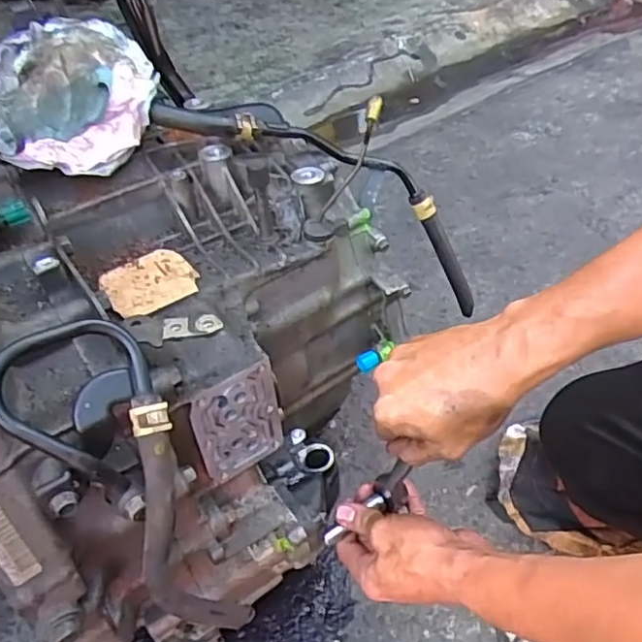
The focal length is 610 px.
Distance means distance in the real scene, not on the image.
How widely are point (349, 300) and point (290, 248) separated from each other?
84 millimetres

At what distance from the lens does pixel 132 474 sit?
372 mm

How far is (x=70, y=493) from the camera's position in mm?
343

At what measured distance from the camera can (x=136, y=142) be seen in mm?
475

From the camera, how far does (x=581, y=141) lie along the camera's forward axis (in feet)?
4.07

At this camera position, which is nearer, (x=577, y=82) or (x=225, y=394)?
(x=225, y=394)

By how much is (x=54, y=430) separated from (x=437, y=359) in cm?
23.5

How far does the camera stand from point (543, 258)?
0.96m

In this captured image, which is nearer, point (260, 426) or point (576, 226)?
point (260, 426)

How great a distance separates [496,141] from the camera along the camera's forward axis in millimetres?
1253

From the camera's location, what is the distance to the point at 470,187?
1.12m

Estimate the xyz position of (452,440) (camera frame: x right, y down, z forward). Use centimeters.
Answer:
(8.5, 7.8, 39.4)

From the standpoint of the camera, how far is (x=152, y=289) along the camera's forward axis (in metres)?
0.44

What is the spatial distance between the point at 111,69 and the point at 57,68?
50 millimetres

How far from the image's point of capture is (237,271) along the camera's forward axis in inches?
18.52

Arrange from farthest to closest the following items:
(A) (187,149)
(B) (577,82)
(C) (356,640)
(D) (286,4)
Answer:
(D) (286,4) > (B) (577,82) > (C) (356,640) > (A) (187,149)

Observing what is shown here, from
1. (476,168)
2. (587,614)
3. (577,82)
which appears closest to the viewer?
(587,614)

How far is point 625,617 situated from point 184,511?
284mm

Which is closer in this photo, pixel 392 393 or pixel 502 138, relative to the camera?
pixel 392 393

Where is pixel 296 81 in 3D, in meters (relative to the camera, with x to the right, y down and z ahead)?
(-0.061, -0.591, 1.535)

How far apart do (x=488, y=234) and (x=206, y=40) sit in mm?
1072

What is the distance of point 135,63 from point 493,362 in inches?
14.44

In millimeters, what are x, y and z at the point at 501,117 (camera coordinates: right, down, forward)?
(390, -437, 1330)
